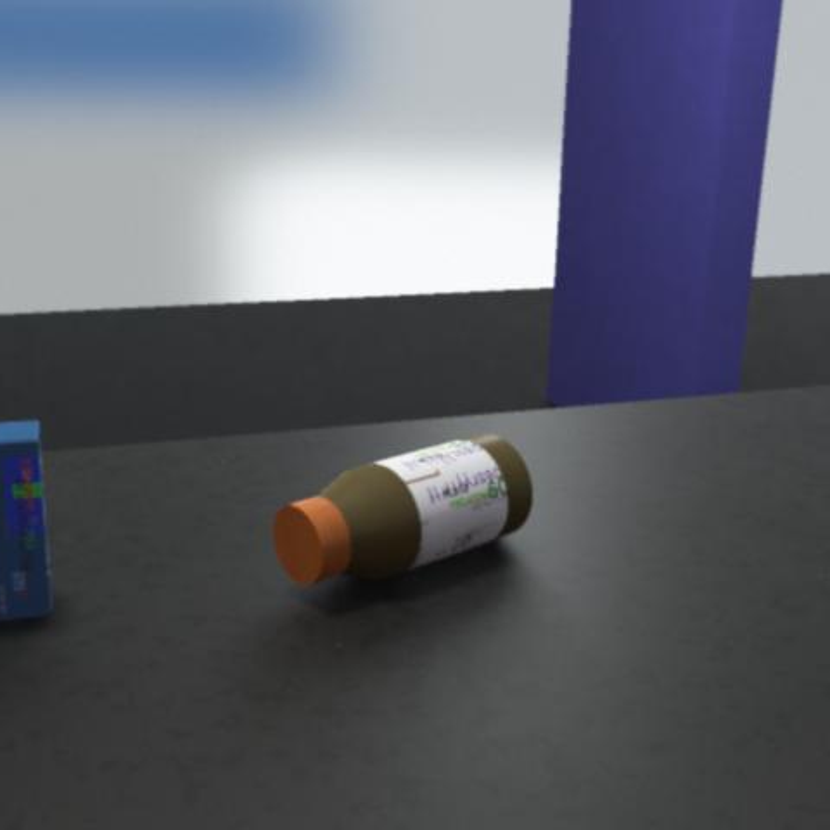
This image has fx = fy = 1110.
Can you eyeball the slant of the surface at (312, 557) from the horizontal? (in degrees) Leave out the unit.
90

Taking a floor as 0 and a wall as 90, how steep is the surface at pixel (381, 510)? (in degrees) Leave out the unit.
56

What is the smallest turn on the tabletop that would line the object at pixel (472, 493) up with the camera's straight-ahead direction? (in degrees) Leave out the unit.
47

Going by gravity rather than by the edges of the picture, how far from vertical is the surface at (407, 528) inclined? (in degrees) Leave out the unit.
12

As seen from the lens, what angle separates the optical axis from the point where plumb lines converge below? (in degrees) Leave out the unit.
73

